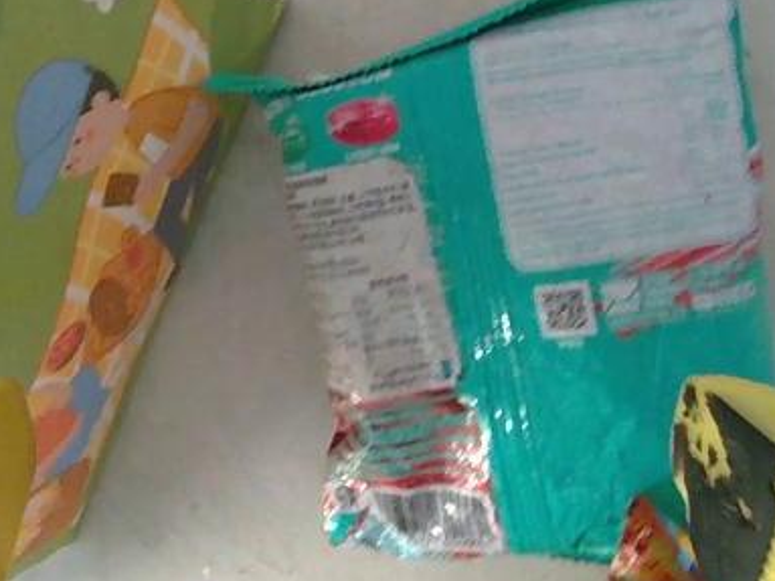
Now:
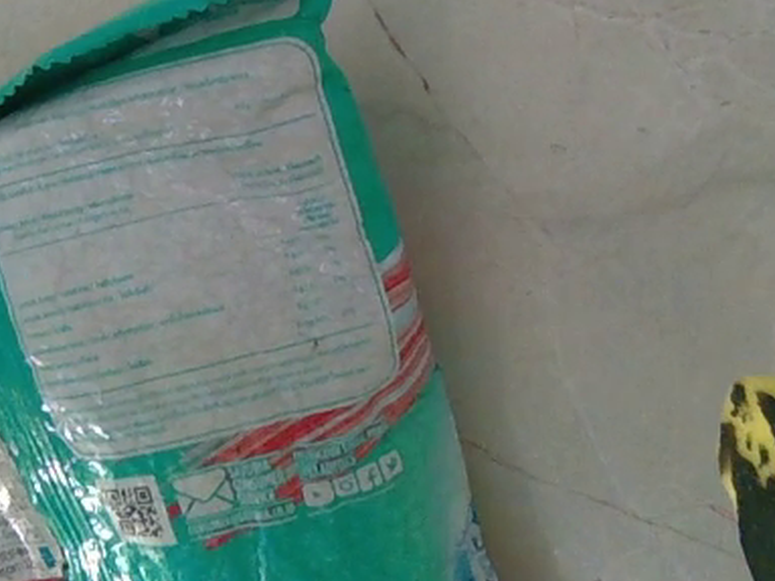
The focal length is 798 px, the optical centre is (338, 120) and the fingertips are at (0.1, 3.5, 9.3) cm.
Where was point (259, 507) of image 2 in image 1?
[660, 309]
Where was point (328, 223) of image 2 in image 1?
[722, 117]
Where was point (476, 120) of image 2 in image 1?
out of view
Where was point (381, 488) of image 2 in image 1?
[743, 304]
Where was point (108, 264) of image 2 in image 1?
[566, 132]
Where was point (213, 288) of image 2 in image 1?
[639, 153]
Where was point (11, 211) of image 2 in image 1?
[499, 91]
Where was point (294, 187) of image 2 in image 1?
[703, 90]
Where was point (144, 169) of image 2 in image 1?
[600, 70]
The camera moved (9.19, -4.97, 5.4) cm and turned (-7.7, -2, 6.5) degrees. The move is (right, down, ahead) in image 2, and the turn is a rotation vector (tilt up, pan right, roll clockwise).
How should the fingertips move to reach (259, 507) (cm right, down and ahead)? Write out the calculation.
Same point in image 1: (660, 309)
Lens distortion: small
Without the rotation = (660, 309) rotated by (7.7, 2, -6.5) degrees = (700, 162)
Disparity in x = 700 - 259 = 441 px
Pixels from centre = 700 - 338 = 362 px
Depth = (focal length * move right - pixels from centre * move ahead) / disparity = (798 * 9.19 - 362 * 5.4) / 441 = (7333.62 - 1954.8) / 441 = 5378.82 / 441 = 12.2 cm
Right of the camera = (x - centre x) * depth / focal length = (259 - 338) * 12.2 / 798 = -1.2 cm
Down from the camera = (y - centre y) * depth / focal length = (507 - 120) * 12.2 / 798 = 5.9 cm
From the fingertips = (right, down, depth) - fingertips = (-1.2, 5.9, 12.2) - (0.1, 3.5, 9.3) = (-1.3, 2.4, 2.9) cm
Is that point where the fingertips would close? no
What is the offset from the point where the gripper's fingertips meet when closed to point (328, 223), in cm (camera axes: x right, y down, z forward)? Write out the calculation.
Same point in image 1: (722, 117)
Lens distortion: small
Without the rotation = (722, 117) rotated by (7.7, 2, -6.5) degrees = (753, -38)
Disparity in x = 753 - 328 = 425 px
Pixels from centre = 753 - 338 = 415 px
Depth = (focal length * move right - pixels from centre * move ahead) / disparity = (798 * 9.19 - 415 * 5.4) / 425 = (7333.62 - 2241) / 425 = 5092.62 / 425 = 12.0 cm
Right of the camera = (x - centre x) * depth / focal length = (328 - 338) * 12.0 / 798 = -0.2 cm
Down from the camera = (y - centre y) * depth / focal length = (223 - 120) * 12.0 / 798 = 1.5 cm
From the fingertips = (right, down, depth) - fingertips = (-0.2, 1.5, 12.0) - (0.1, 3.5, 9.3) = (-0.3, -2.0, 2.7) cm
Is that point where the fingertips would close? no
